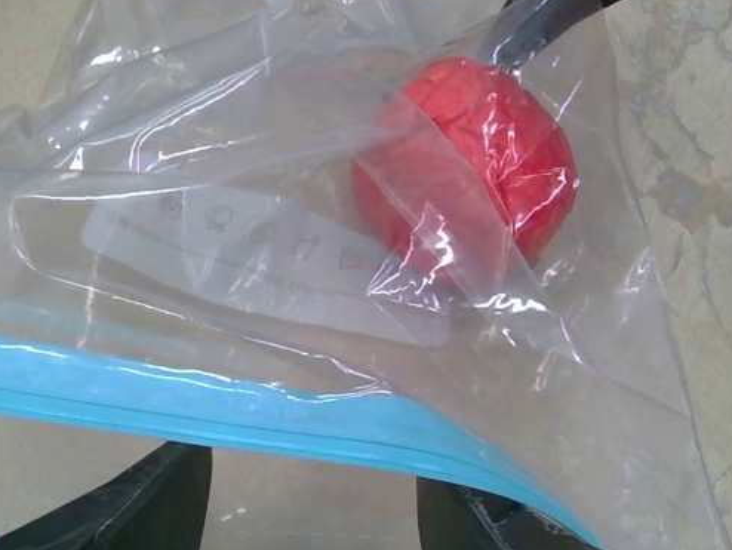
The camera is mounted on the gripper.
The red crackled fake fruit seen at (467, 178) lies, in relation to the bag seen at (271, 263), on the right side of it in the image.
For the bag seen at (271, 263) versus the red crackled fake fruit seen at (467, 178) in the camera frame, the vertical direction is down.
